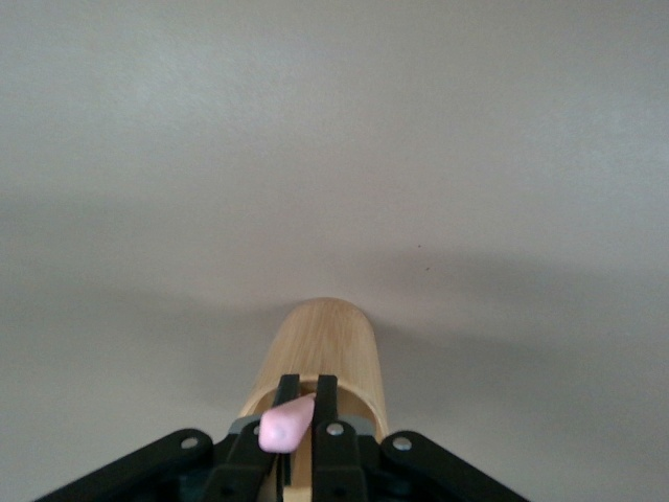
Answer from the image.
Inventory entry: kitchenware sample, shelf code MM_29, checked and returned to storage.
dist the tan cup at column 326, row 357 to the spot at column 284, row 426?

100 mm.

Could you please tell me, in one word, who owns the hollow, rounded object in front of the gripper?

Unknown

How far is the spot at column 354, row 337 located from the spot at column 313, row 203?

108 mm.

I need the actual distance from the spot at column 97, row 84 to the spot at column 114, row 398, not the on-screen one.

257 mm.

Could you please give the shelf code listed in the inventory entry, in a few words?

MM_29

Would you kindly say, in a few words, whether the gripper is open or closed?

Mostly closed

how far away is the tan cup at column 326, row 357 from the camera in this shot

216 mm.

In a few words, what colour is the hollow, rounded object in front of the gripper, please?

Light tan

